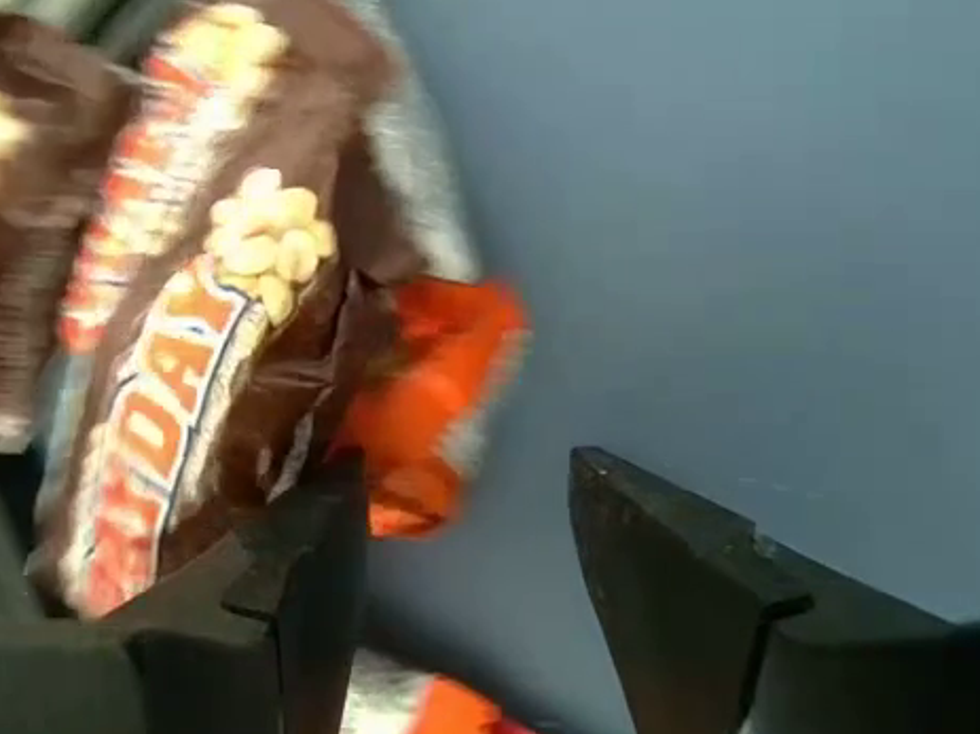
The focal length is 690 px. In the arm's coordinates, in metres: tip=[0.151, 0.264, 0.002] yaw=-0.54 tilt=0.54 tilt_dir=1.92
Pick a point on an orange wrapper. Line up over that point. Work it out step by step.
Orange wrapper: pixel (415, 415)
Going straight down, the gripper lands at: (469, 491)
Gap right in the image ~ -0.005 m
Gap up in the image ~ 0.012 m
Image right, in the arm's axes = (cos(yaw), sin(yaw)) = (cos(-0.54), sin(-0.54)) = (0.858, -0.514)
Image up, in the arm's axes = (-sin(yaw), cos(yaw)) = (0.514, 0.858)
Move = gap right * image right + gap up * image up = -0.005 * (0.858, -0.514) + 0.012 * (0.514, 0.858) = (0.002, 0.013) m
Goal = tip + move = (0.151, 0.264) + (0.002, 0.013) = (0.153, 0.277) m
Length of the move = sqrt(0.002**2 + 0.013**2) = 0.013 m
Already lined up (within 0.02 m)? 0.013 < 0.02, so yes
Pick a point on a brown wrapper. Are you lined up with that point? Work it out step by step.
Brown wrapper: pixel (15, 121)
Going straight down, the gripper lands at: (469, 491)
Gap right in the image ~ -0.067 m
Gap up in the image ~ 0.059 m
Image right, in the arm's axes = (cos(yaw), sin(yaw)) = (cos(-0.54), sin(-0.54)) = (0.858, -0.514)
Image up, in the arm's axes = (-sin(yaw), cos(yaw)) = (0.514, 0.858)
Move = gap right * image right + gap up * image up = -0.067 * (0.858, -0.514) + 0.059 * (0.514, 0.858) = (-0.027, 0.085) m
Goal = tip + move = (0.151, 0.264) + (-0.027, 0.085) = (0.124, 0.349) m
Length of the move = sqrt((-0.027)**2 + 0.085**2) = 0.089 m
Lined up (within 0.02 m)? 0.089 >= 0.02, so no
